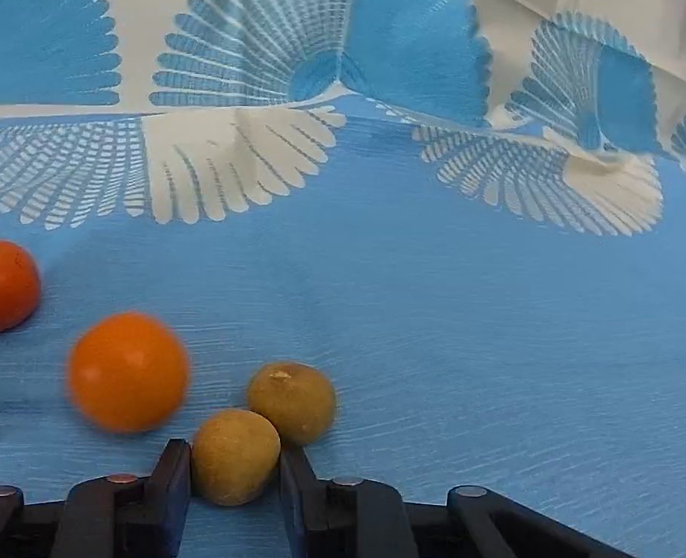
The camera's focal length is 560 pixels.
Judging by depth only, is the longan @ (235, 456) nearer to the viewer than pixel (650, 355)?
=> yes
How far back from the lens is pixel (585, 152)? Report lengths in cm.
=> Close to 40.6 cm.
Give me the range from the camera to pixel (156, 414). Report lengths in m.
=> Somewhere near 0.148 m.
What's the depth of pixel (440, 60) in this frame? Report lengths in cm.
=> Depth: 40.9 cm.
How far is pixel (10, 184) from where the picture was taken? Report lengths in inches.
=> Its depth is about 10.1 in.
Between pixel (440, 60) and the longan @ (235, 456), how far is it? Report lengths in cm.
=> 36.9 cm
